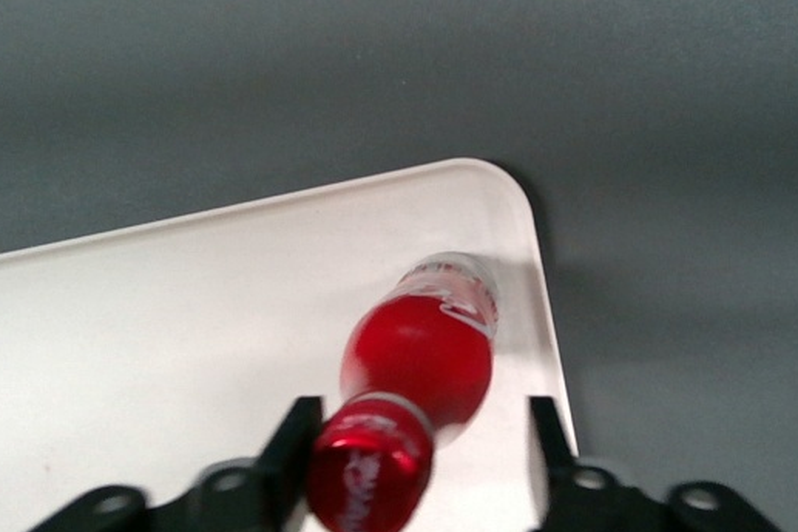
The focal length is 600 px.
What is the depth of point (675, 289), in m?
0.298
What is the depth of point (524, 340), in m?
0.307
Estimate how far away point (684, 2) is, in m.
0.286
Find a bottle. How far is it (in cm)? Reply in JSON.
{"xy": [419, 352], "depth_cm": 17.0}
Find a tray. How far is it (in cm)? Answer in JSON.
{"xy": [141, 355], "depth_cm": 33.0}
